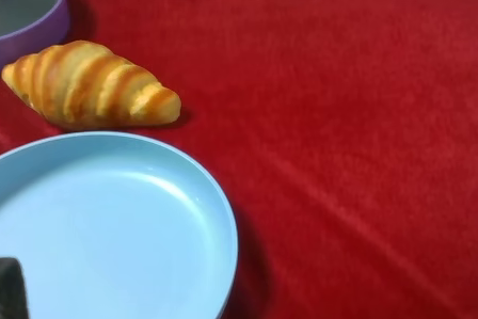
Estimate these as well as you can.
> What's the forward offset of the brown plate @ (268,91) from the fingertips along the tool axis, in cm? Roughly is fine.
not in view
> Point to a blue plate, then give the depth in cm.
(74,249), 43 cm
